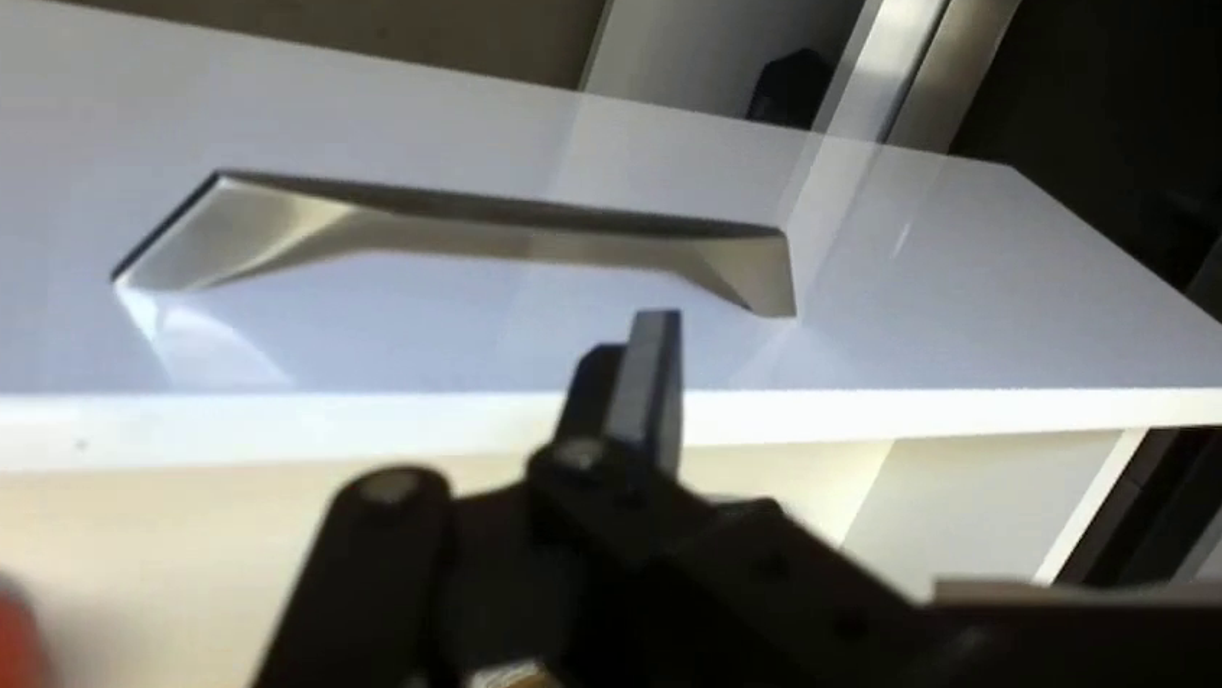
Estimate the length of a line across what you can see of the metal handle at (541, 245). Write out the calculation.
True span ≈ 15.8 cm
Edge pixels: (154, 230), (787, 256)
Span in pixels = sqrt((787 - 154)^2 + (256 - 230)^2) = 634 px
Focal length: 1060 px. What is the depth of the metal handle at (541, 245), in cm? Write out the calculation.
Distance = focal length * true span / span in pixels = 1060 * 15.8 / 634 = 26.4 cm
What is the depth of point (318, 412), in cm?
21.8
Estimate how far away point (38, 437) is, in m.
0.192
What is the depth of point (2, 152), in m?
0.244
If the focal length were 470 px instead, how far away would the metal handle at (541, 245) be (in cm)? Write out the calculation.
Distance = focal length * true span / span in pixels = 470 * 15.8 / 634 = 11.7 cm
